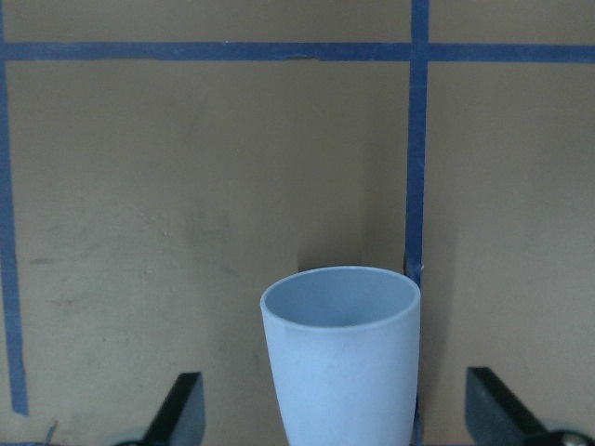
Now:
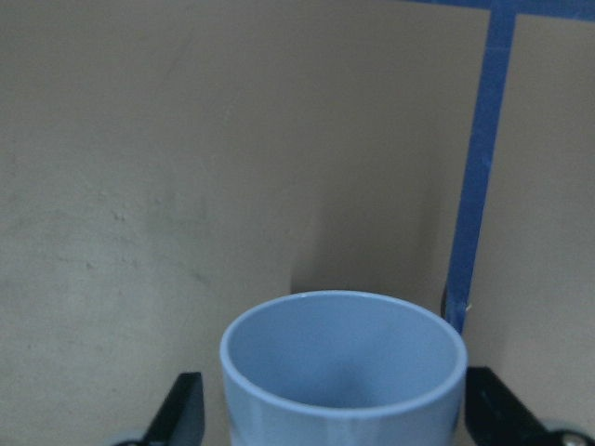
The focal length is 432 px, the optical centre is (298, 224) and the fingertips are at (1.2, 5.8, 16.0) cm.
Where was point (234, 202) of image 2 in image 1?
[249, 213]
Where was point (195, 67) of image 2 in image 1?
[210, 122]
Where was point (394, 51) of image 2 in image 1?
[347, 96]
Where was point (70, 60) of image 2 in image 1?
[118, 127]
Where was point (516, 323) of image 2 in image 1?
[458, 275]
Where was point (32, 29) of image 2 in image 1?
[87, 107]
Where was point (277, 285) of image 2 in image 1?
[287, 268]
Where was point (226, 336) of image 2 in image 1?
[262, 299]
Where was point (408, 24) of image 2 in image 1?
[354, 77]
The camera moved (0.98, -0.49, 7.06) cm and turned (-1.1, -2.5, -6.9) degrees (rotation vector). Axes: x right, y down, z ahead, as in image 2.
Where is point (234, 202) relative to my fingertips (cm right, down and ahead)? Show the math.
In image 1: (249, 213)
Lens distortion: small
Without the rotation = (249, 213) rotated by (1.1, 2.5, 6.9) degrees = (270, 200)
Parallax in x = 270 - 234 = 36 px
Pixels from centre = 270 - 298 = -28 px
Depth = (focal length · move right - pixels from centre · move ahead) / parallax = (432 · 0.98 - (-28) · 7.06) / 36 = (423.36 - (-197.68)) / 36 = 621.04 / 36 = 17.3 cm
Right of the camera = (x - centre x) · depth / focal length = (234 - 298) · 17.3 / 432 = -2.6 cm
Down from the camera = (y - centre y) · depth / focal length = (202 - 224) · 17.3 / 432 = -0.9 cm
From the fingertips = (right, down, depth) - fingertips = (-2.6, -0.9, 17.3) - (1.2, 5.8, 16.0) = (-3.8, -6.7, 1.3) cm
Is that point where the fingertips would close? no
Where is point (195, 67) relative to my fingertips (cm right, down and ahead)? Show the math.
In image 1: (210, 122)
Lens distortion: small
Without the rotation = (210, 122) rotated by (1.1, 2.5, 6.9) degrees = (242, 105)
Parallax in x = 242 - 195 = 47 px
Pixels from centre = 242 - 298 = -56 px
Depth = (focal length · move right - pixels from centre · move ahead) / parallax = (432 · 0.98 - (-56) · 7.06) / 47 = (423.36 - (-395.36)) / 47 = 818.72 / 47 = 17.4 cm
Right of the camera = (x - centre x) · depth / focal length = (195 - 298) · 17.4 / 432 = -4.1 cm
Down from the camera = (y - centre y) · depth / focal length = (67 - 224) · 17.4 / 432 = -6.3 cm
From the fingertips = (right, down, depth) - fingertips = (-4.1, -6.3, 17.4) - (1.2, 5.8, 16.0) = (-5.3, -12.1, 1.4) cm
Is that point where the fingertips would close? no
